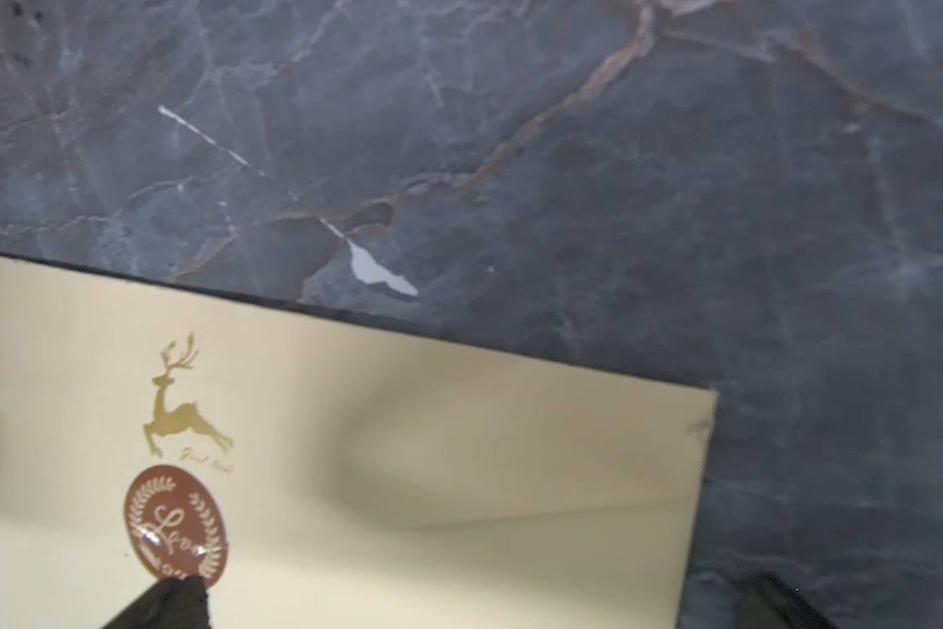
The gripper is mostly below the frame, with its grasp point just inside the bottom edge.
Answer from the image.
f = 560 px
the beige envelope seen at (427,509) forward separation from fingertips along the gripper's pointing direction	2.0 cm.
